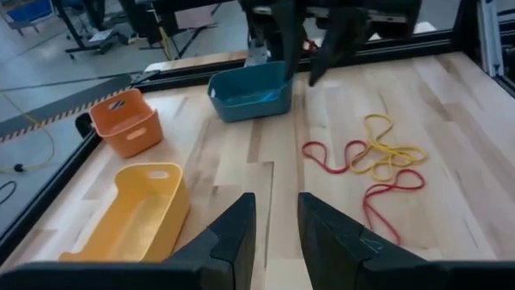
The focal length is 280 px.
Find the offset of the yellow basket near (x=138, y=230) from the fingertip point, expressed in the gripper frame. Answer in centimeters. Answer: Left: 16.0cm, down: 16.2cm, forward: 21.2cm.
